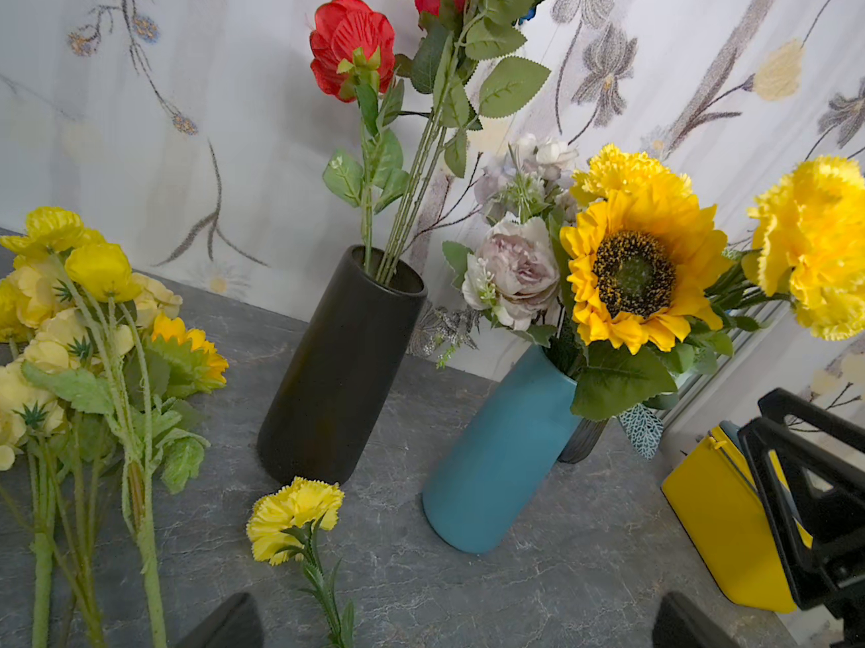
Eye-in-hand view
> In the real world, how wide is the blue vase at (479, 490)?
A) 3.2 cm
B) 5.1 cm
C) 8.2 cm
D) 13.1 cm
C
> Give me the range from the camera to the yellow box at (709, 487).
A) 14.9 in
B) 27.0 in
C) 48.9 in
B
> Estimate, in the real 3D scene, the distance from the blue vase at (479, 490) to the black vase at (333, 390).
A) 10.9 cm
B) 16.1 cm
B
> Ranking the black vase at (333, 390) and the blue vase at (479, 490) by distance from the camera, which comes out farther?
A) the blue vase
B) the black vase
A
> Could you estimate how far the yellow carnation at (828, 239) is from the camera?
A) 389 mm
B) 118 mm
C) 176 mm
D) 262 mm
C
